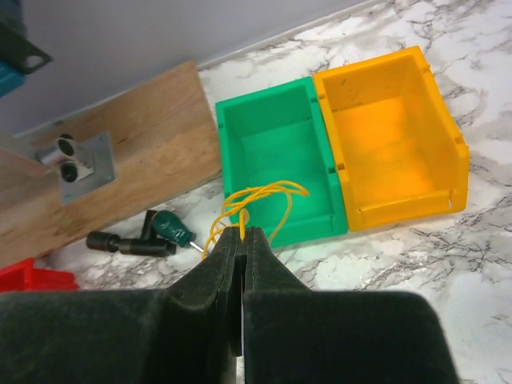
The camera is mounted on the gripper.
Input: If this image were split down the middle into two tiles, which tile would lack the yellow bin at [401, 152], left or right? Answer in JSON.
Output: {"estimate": "left"}
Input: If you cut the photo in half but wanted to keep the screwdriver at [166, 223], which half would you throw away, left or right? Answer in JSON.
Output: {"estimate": "right"}
